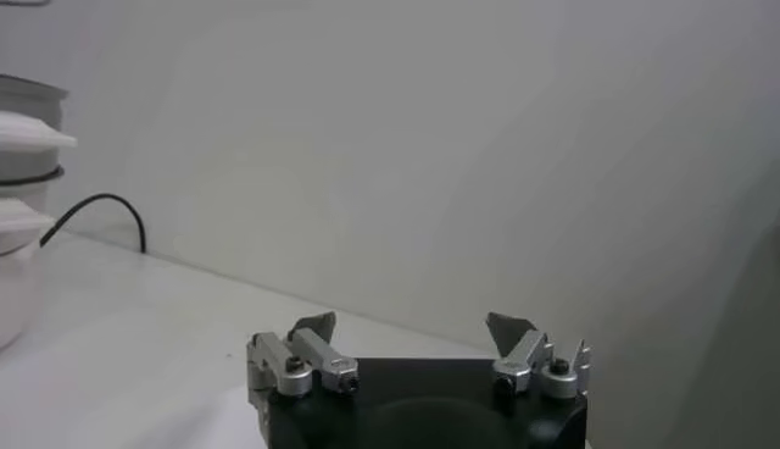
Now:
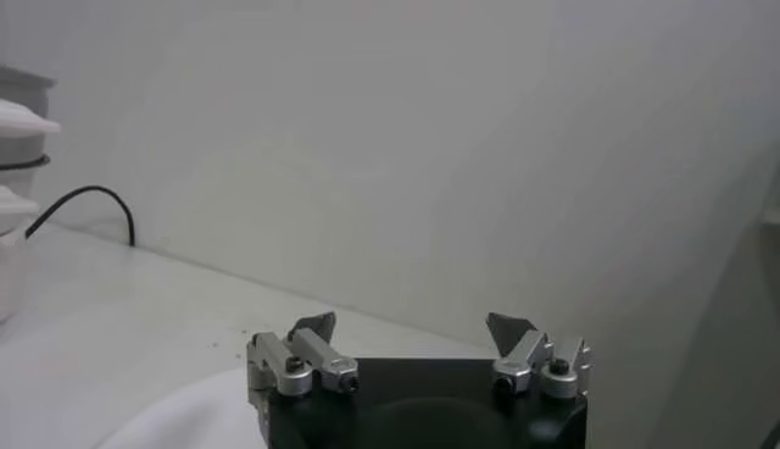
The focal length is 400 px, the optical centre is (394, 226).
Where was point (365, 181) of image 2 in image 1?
[374, 187]
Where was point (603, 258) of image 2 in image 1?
[616, 264]
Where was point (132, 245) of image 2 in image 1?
[143, 252]
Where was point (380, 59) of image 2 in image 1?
[389, 65]
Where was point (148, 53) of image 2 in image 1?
[158, 61]
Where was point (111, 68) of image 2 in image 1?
[122, 77]
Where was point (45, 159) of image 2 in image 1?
[60, 170]
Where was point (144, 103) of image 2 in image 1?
[154, 111]
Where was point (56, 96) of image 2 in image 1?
[69, 105]
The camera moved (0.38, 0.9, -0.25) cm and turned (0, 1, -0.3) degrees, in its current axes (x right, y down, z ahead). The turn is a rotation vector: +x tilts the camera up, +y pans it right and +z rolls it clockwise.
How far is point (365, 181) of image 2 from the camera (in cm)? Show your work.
In image 1: (374, 187)
Lens distortion: small
Corrected for the turn = (374, 187) rotated by (0, -1, 0.3) degrees = (367, 187)
Parallax in y = 187 - 181 = 6 px, too small to triangulate
Depth ~ 56.7 cm
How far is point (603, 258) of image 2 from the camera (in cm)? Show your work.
In image 1: (616, 264)
Lens distortion: small
Corrected for the turn = (616, 264) rotated by (0, -1, 0.3) degrees = (607, 265)
Parallax in y = 265 - 258 = 7 px, too small to triangulate
Depth ~ 54.2 cm
